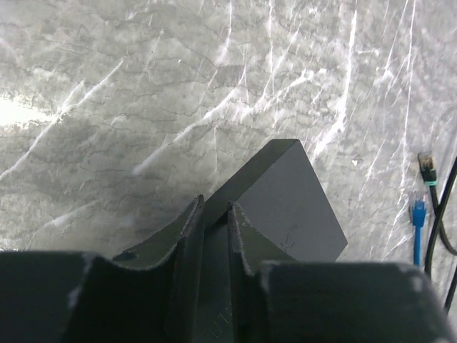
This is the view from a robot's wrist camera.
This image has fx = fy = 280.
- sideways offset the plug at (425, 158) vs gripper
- 23.2 centimetres right.
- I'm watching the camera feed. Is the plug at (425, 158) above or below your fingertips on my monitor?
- Above.
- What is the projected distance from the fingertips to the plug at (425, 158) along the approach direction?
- 13.7 centimetres.
